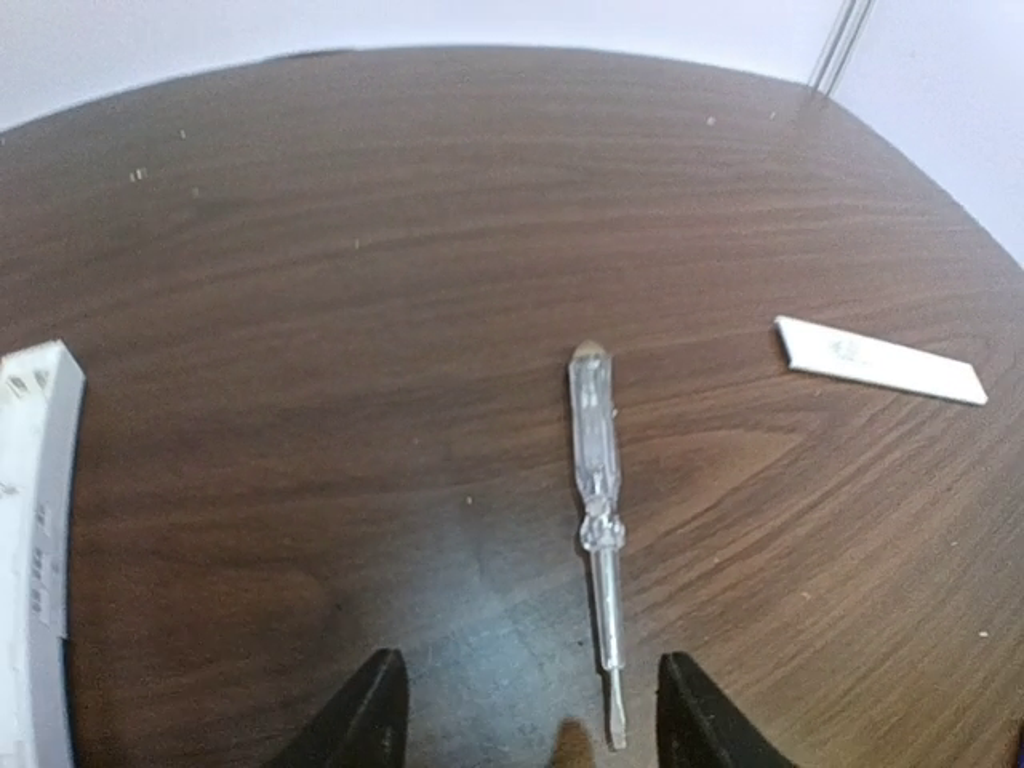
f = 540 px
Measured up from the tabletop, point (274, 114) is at 0 cm.
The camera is 15 cm above the tabletop.
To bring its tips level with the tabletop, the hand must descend 4 cm.
